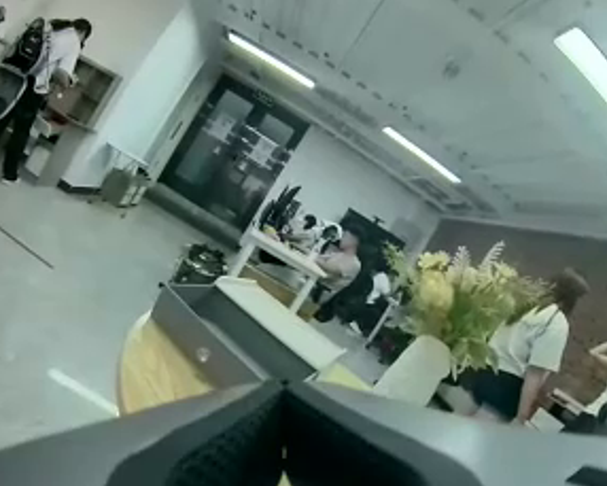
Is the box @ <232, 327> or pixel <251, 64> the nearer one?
The box @ <232, 327>

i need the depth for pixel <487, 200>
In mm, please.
About 4142 mm

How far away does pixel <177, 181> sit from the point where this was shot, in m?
About 4.375 m

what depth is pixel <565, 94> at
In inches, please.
About 77.6 in

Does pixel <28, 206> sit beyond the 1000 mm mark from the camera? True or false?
True

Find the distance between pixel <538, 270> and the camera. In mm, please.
About 3341 mm

